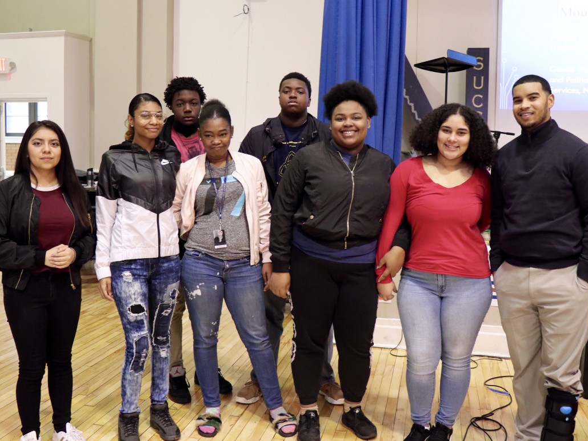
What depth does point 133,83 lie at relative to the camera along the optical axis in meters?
6.95

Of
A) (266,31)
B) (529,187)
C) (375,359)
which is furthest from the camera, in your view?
(266,31)

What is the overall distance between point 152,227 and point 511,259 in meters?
1.49

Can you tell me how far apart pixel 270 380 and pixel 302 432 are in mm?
277

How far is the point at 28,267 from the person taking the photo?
7.45ft

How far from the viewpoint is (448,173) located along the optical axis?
7.80ft

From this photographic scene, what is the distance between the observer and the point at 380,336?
12.6 ft

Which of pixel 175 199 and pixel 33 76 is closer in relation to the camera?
pixel 175 199

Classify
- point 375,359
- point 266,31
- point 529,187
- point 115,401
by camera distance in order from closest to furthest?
point 529,187 < point 115,401 < point 375,359 < point 266,31

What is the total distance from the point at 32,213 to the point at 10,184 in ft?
0.47

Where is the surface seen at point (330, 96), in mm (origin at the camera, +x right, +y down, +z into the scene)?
(157, -532, 2495)

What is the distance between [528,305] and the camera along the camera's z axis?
231 cm

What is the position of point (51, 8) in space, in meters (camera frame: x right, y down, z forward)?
(-3.24, -2.83, 7.81)

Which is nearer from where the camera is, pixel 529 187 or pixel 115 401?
pixel 529 187

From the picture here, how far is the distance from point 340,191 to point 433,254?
17.8 inches

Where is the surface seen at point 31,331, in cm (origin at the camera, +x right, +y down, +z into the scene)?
(-103, 44, 231)

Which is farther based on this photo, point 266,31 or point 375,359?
point 266,31

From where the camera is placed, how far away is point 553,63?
5730 millimetres

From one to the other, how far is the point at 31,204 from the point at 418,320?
1.62 meters

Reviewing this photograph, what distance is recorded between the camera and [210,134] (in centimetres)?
254

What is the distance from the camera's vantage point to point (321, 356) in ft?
8.46

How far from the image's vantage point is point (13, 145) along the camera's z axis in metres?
11.1

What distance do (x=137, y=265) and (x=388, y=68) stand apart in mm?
2095
